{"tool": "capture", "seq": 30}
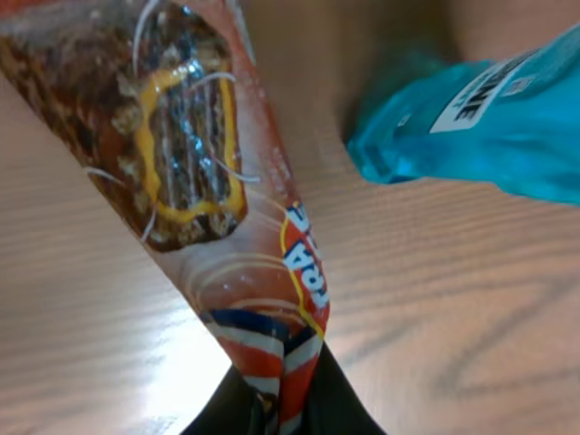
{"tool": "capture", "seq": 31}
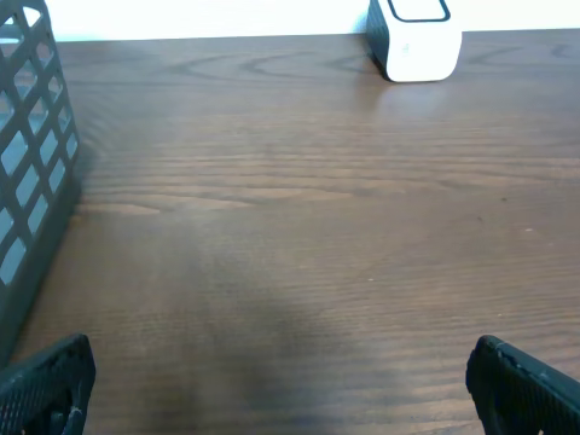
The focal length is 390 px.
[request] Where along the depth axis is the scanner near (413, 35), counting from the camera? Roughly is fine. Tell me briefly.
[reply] I'd estimate 43cm.
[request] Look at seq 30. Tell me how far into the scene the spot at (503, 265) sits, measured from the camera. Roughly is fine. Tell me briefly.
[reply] About 23cm.
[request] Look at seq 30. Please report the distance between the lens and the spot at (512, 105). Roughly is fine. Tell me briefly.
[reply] It's roughly 10cm from the lens.
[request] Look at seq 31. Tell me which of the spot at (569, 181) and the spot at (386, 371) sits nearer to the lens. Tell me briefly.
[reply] The spot at (386, 371) is closest.
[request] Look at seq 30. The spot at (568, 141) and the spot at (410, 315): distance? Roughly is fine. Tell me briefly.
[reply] Roughly 15cm in a straight line.
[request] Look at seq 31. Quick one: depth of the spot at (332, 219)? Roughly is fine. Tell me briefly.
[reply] About 31cm from the camera.
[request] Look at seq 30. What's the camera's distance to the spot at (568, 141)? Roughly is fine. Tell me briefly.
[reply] Estimated at 9cm.
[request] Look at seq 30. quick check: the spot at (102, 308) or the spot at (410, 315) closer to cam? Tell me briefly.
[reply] Going with the spot at (102, 308).
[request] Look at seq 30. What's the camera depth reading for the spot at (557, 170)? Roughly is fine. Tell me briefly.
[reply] Roughly 10cm from the viewpoint.
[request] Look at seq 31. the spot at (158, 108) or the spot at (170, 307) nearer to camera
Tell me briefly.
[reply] The spot at (170, 307) is closer to the camera.
